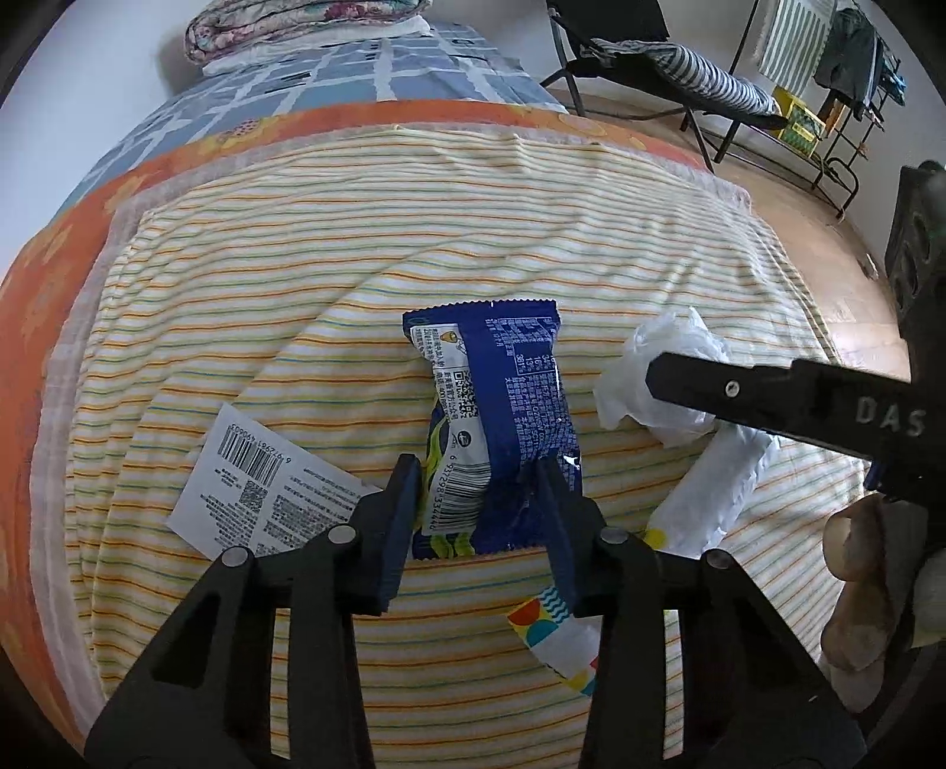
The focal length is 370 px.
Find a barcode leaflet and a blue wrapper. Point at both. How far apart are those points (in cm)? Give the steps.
Barcode leaflet: pixel (237, 447), depth ≈ 11.9 cm
Blue wrapper: pixel (501, 409), depth ≈ 11.4 cm
Difference in the image plane ≈ 10.2 cm
Depth difference = 11.9 - 11.4 = 0.5 cm
Total distance = √(difference in the image plane² + depth difference²) = √(10.2² + 0.5²) = 10.2 cm
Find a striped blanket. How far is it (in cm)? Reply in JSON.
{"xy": [261, 292], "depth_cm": 15.4}
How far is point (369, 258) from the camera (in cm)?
17.1
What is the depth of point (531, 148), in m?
0.246
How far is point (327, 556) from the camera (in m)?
0.067
